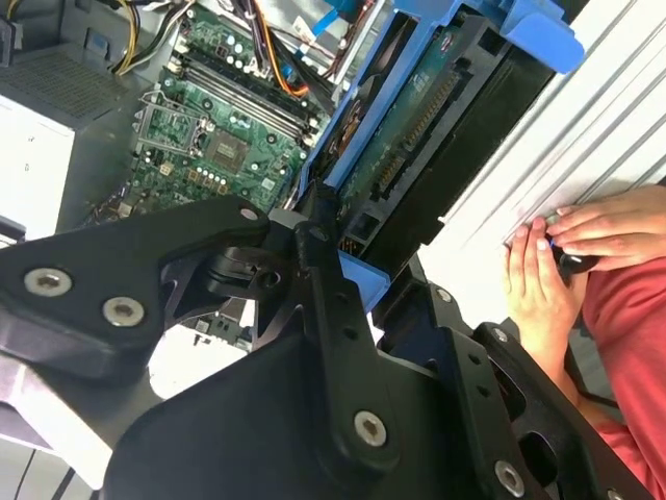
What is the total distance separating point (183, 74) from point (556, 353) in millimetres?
588

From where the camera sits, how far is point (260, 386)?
7.3 centimetres

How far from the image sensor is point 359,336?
8.4 cm

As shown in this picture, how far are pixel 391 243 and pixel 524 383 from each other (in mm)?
53

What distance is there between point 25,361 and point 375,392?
0.187 feet

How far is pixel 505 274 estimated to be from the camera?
0.543 metres

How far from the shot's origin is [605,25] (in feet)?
1.293

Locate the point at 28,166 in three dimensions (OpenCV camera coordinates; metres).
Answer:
(-0.245, -0.065, 0.329)

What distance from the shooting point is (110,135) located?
1.263 ft

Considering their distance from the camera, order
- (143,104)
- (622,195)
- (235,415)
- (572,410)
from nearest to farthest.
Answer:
1. (235,415)
2. (572,410)
3. (143,104)
4. (622,195)

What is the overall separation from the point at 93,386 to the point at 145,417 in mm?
13

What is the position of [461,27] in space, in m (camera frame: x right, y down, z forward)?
(0.034, -0.058, 0.108)

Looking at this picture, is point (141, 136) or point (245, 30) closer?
point (245, 30)

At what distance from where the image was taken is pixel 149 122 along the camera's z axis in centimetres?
42.8

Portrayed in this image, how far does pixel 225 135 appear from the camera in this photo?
45.3 cm

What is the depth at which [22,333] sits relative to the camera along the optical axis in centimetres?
6.1

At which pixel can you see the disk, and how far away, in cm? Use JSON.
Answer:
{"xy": [416, 136], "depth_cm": 11.4}

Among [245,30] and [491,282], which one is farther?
[491,282]
